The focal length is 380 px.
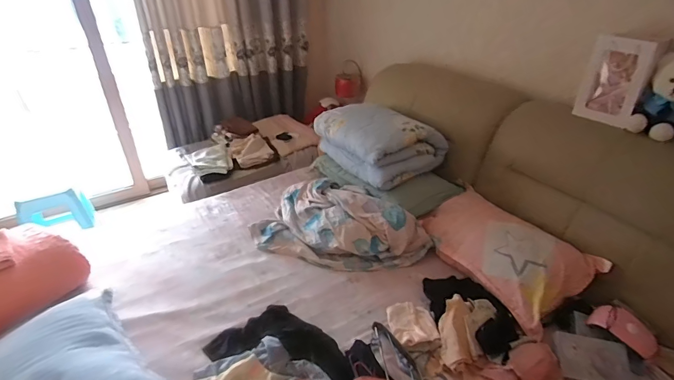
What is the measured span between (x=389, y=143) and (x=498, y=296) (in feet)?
2.501

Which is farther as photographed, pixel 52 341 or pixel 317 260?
pixel 317 260

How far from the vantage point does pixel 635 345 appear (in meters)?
1.208

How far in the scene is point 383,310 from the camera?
138.4 centimetres

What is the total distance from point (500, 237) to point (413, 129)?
58.9 centimetres

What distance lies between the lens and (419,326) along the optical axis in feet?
4.275

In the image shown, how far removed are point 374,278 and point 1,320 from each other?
1279 millimetres

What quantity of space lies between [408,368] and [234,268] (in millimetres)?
787

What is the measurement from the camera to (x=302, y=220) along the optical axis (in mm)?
1745

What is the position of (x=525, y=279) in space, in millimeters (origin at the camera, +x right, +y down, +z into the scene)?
(685, 322, 1370)

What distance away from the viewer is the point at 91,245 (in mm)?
1877

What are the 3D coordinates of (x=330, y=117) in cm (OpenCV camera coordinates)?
(-3.3, -37.2, 195.5)

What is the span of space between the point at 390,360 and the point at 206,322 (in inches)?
25.27

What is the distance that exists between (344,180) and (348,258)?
0.565m

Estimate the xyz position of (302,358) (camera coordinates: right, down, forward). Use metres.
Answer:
(-0.109, 0.530, 1.190)

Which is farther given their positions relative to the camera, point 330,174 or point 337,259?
point 330,174

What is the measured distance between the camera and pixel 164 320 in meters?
1.335

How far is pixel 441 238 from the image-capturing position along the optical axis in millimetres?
1619

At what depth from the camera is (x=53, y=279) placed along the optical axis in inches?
53.55

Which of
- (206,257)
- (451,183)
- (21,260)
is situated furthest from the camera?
(451,183)

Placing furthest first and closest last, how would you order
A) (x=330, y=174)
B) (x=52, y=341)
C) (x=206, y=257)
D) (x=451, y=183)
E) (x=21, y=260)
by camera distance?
(x=330, y=174)
(x=451, y=183)
(x=206, y=257)
(x=21, y=260)
(x=52, y=341)

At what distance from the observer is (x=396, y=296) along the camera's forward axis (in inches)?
56.72

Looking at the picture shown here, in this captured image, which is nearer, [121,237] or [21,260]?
[21,260]
